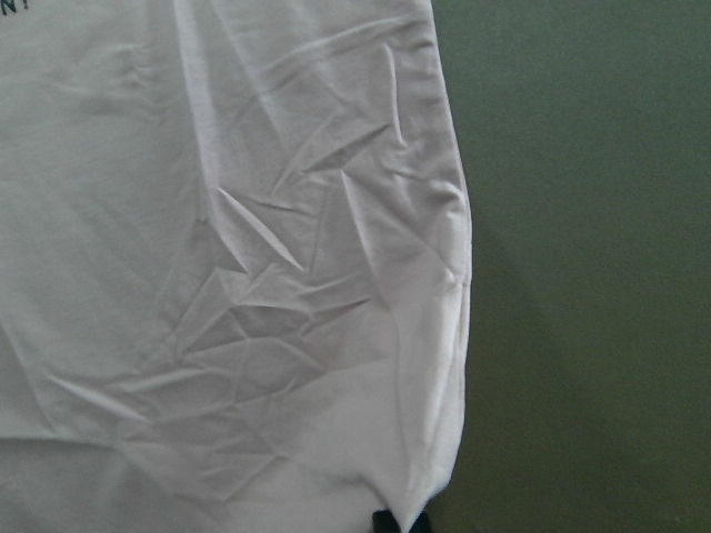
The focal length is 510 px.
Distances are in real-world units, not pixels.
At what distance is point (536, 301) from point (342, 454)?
10.2 centimetres

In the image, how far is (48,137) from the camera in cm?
24.1

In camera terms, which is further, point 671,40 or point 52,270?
point 52,270

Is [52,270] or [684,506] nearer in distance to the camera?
[684,506]

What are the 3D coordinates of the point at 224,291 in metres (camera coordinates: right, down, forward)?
(-0.058, 0.012, 0.226)

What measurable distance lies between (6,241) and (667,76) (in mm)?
299

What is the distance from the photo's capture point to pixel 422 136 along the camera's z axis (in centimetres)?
21.7

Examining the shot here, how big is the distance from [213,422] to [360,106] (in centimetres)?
15.2

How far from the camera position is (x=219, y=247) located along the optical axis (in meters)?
0.23

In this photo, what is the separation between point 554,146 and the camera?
0.21 m

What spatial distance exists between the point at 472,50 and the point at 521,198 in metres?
0.07

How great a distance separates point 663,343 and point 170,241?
0.689 ft

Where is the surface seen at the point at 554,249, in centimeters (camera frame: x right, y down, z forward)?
(8.0, -0.6, 20.9)

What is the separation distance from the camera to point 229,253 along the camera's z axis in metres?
0.23

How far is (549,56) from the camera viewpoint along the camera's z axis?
21.2 centimetres

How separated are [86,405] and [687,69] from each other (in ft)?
0.96

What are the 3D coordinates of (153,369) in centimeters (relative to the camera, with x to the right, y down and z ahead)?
(-9.0, 4.6, 22.8)

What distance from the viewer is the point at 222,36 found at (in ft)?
0.75

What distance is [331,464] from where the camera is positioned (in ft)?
0.70

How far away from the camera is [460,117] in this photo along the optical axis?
0.22 metres
